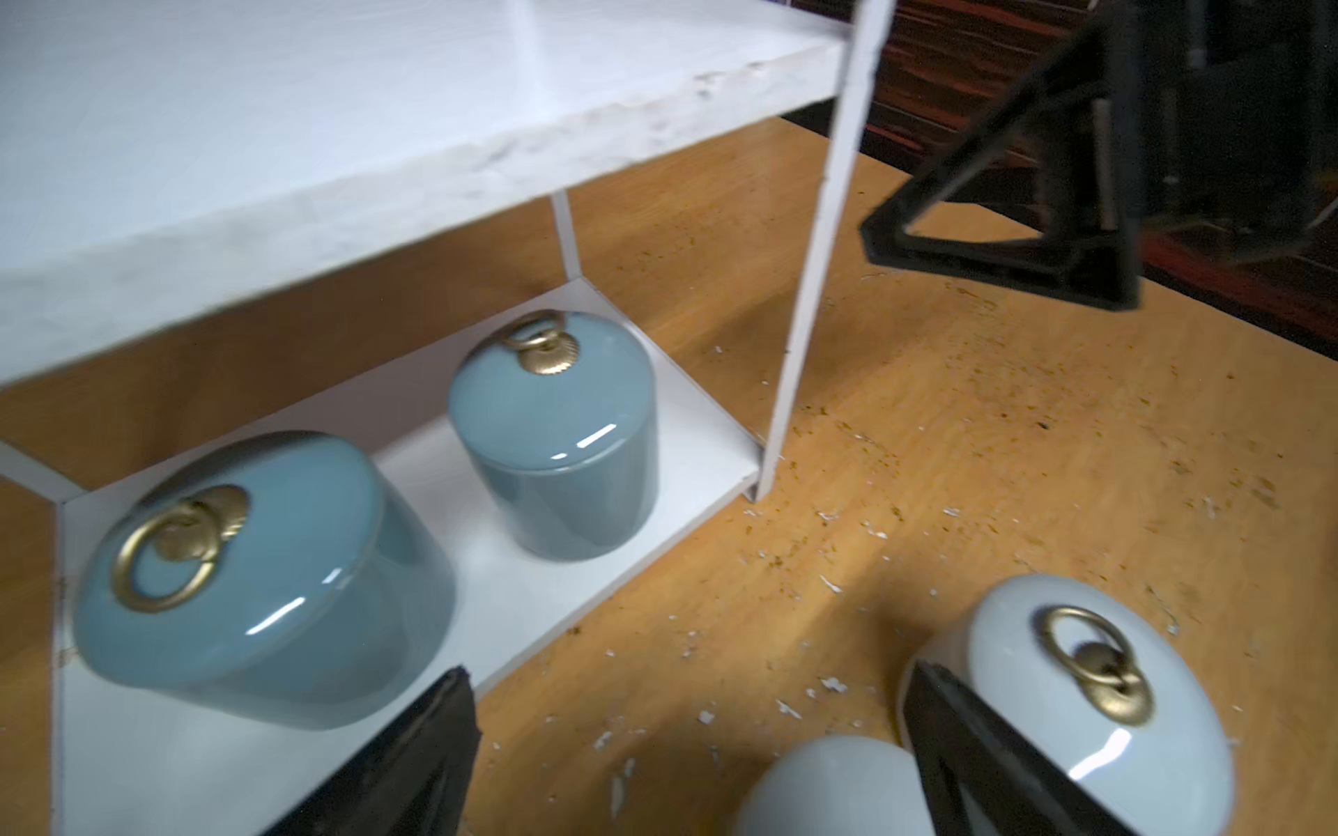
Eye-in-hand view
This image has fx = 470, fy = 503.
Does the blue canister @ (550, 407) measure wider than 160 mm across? no
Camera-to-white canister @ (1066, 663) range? 141 mm
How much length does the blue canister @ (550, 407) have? 97 mm
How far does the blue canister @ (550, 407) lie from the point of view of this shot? 155 mm
